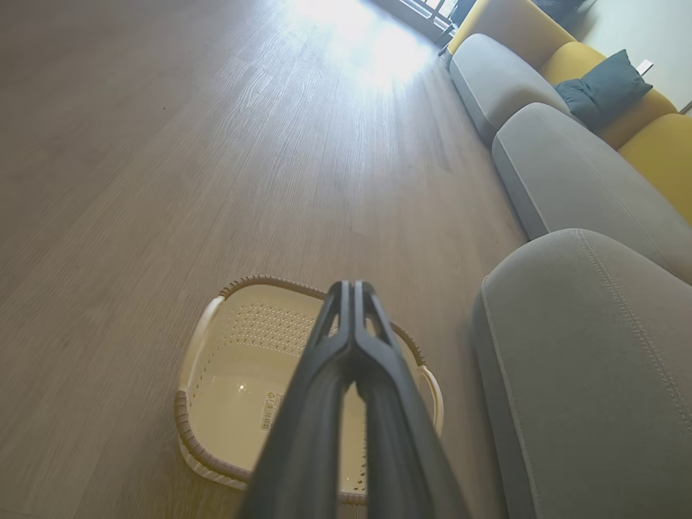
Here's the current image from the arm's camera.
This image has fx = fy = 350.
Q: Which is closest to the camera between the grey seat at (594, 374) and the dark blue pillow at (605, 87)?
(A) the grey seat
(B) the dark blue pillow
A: A
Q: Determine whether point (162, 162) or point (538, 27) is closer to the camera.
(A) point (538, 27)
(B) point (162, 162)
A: B
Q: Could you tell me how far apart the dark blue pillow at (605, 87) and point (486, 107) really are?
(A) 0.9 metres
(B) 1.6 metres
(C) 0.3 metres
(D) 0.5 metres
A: D
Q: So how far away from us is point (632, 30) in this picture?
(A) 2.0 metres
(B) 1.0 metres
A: A
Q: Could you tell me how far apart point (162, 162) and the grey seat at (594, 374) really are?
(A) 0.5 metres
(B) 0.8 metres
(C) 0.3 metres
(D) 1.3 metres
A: B
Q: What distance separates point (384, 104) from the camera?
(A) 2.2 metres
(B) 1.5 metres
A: B
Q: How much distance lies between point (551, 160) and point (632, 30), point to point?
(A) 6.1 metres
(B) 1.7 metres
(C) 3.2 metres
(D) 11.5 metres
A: B
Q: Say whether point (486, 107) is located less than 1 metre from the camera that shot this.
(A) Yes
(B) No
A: B
